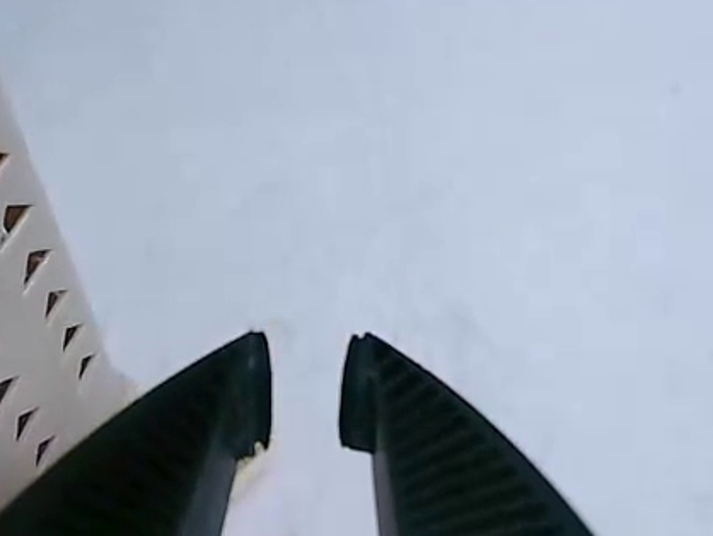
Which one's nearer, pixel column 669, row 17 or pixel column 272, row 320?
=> Pixel column 272, row 320
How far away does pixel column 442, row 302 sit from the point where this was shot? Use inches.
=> 11.3 in
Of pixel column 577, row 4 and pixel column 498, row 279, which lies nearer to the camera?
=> Pixel column 498, row 279
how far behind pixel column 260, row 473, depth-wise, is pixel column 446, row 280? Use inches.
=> 1.6 in
